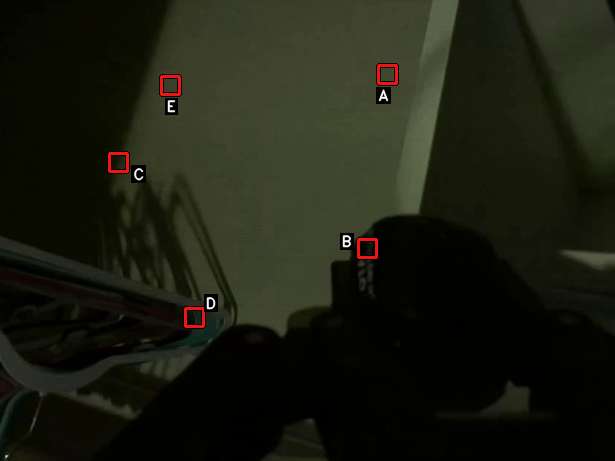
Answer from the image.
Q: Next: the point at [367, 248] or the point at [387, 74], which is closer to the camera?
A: the point at [367, 248]
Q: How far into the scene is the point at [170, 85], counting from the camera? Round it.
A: about 1.01 meters
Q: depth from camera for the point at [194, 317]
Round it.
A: about 0.78 meters
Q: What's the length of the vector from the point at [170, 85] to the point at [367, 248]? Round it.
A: about 0.94 meters
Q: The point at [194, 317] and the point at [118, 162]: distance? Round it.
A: about 0.41 meters
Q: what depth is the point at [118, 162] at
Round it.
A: about 1.04 meters
